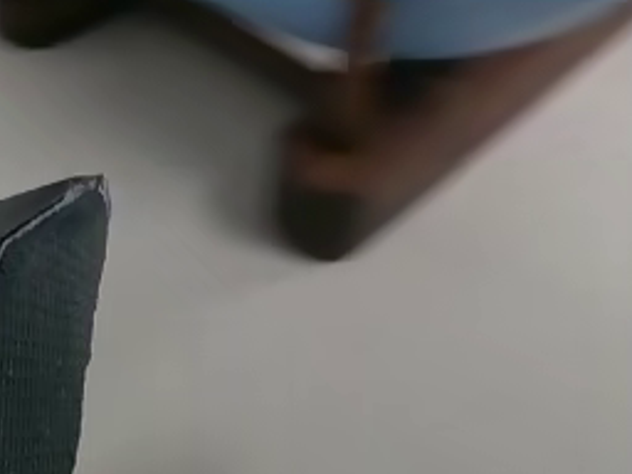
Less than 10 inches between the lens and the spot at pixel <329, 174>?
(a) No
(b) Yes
b
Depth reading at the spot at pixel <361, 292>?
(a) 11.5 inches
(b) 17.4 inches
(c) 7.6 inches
c
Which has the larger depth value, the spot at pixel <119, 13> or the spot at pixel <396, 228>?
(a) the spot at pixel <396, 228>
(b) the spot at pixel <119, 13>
b
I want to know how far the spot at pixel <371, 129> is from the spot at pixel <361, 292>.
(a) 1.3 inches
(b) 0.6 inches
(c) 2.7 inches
a
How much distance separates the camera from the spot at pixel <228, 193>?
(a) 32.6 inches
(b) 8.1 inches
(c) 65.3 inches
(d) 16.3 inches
b
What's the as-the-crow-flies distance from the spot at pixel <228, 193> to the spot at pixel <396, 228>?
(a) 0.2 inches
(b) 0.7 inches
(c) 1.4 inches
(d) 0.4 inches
c
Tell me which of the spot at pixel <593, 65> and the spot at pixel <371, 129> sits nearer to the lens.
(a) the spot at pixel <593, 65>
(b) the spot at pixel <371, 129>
b
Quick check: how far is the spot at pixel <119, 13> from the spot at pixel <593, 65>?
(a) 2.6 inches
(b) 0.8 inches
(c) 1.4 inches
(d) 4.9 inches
d
